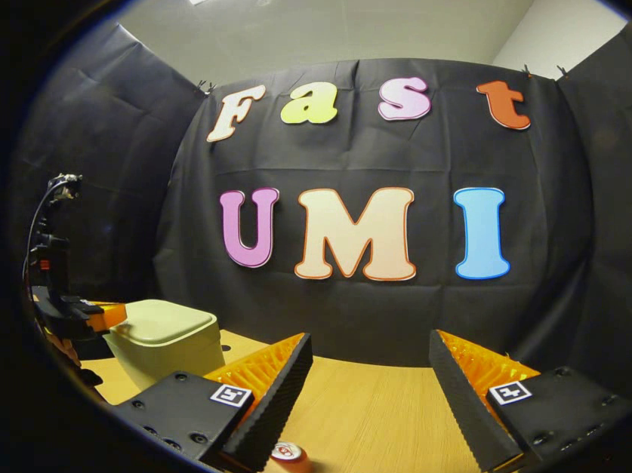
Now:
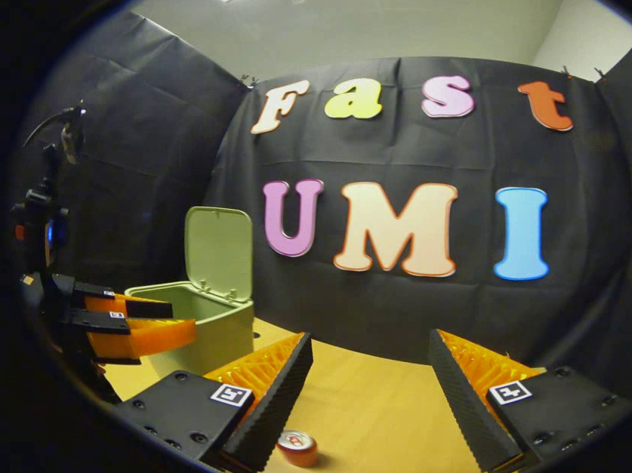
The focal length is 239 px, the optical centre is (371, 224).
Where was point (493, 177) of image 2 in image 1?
[450, 178]
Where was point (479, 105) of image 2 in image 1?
[435, 106]
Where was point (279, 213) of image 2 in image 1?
[237, 223]
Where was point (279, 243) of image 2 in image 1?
[239, 254]
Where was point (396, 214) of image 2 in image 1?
[354, 220]
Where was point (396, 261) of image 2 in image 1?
[356, 267]
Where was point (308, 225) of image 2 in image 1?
[266, 235]
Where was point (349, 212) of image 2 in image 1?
[307, 220]
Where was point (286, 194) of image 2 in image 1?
[242, 204]
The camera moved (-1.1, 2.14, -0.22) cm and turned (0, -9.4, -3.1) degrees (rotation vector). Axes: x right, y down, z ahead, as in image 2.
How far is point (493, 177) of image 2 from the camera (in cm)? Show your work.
In image 1: (450, 178)
Lens distortion: too large to triangulate
Depth by eye ≈ 64.8 cm
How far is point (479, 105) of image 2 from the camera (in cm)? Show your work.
In image 1: (435, 106)
Lens distortion: too large to triangulate
Depth by eye ≈ 70.0 cm
